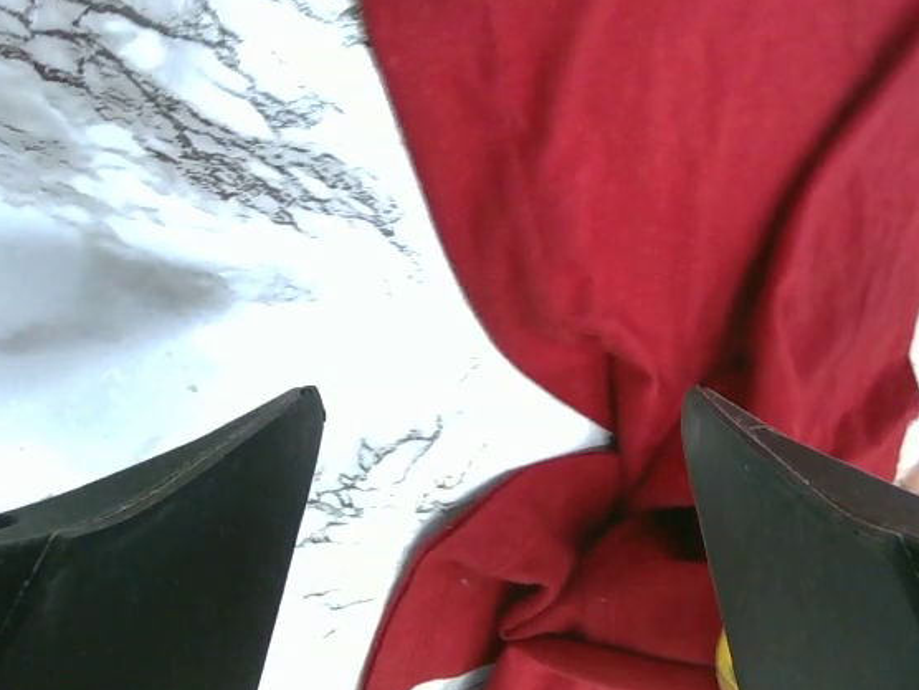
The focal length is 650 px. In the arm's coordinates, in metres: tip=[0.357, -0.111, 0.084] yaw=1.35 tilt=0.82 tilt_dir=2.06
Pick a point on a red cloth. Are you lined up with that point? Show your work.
Red cloth: pixel (693, 131)
Going straight down, the gripper lands at: (369, 320)
Error right in the image ≈ 0.138 m
Error up in the image ≈ 0.047 m
Image right, in the arm's axes = (cos(yaw), sin(yaw)) = (cos(1.35), sin(1.35)) = (0.219, 0.976)
Image up, in the arm's axes = (-sin(yaw), cos(yaw)) = (-0.976, 0.219)
Move = error right × image right + error up × image up = 0.138 × (0.219, 0.976) + 0.047 × (-0.976, 0.219) = (-0.016, 0.145) m
New position = tip + move = (0.357, -0.111) + (-0.016, 0.145) = (0.341, 0.034) m
Length of the move = √((-0.016)² + 0.145²) = 0.146 m
Lined up (within 0.02 m)? 0.146 ≥ 0.02, so no
